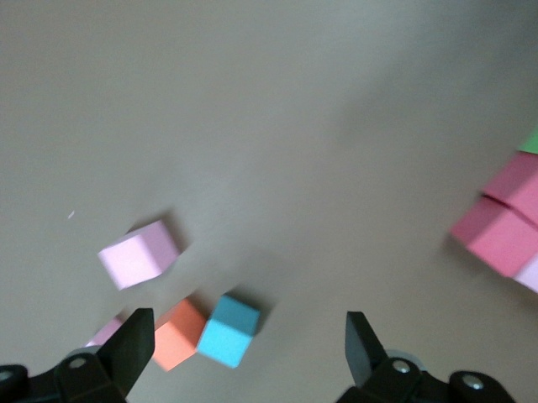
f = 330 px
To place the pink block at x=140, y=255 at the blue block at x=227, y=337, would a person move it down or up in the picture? down
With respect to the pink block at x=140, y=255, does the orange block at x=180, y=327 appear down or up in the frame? down
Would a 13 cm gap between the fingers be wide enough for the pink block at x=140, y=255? yes
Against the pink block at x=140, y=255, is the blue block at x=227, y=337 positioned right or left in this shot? right
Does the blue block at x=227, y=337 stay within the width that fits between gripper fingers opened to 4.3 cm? no
